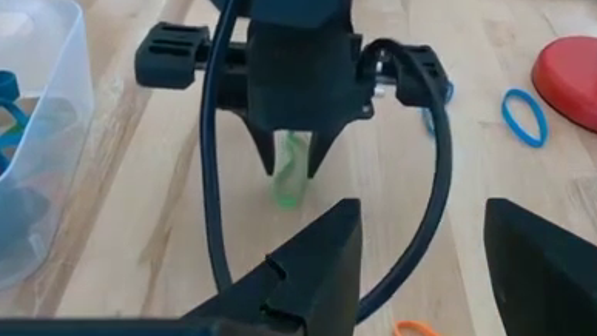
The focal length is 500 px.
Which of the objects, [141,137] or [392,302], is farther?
[141,137]

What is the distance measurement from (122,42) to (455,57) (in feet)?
1.070

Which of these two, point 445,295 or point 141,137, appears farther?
point 141,137

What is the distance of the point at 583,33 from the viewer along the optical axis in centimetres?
55.2

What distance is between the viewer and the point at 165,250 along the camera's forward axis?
32.6cm

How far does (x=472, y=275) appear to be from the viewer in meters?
0.317

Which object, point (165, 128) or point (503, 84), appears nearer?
point (165, 128)

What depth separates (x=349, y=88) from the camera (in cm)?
23.9

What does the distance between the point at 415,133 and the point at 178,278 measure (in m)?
0.217

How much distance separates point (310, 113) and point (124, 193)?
17.1 centimetres

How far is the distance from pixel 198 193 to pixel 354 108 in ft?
0.508

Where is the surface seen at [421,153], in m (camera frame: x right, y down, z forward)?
(0.100, -0.012, 0.394)

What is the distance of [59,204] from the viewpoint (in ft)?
1.107

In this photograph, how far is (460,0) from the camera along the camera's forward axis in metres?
0.590

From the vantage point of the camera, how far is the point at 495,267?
0.309 feet

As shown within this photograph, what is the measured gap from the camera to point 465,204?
0.360 meters

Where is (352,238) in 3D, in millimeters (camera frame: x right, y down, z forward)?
(10, 12, 87)

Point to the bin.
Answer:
(47, 84)
